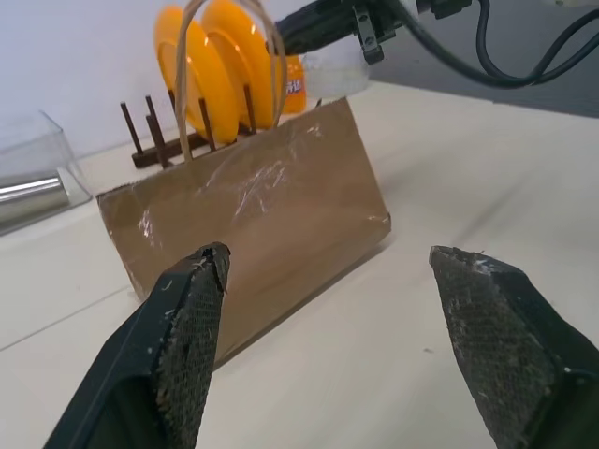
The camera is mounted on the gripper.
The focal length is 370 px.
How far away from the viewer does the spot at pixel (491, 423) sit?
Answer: approx. 7.3 centimeters
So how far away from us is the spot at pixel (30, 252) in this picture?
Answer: approx. 40.4 centimeters
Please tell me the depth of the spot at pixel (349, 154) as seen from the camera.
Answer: approx. 29.8 centimeters
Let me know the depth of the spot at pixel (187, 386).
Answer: approx. 6.9 centimeters
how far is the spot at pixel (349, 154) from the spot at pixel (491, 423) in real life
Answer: approx. 24.6 centimeters
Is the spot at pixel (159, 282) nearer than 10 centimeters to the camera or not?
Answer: yes
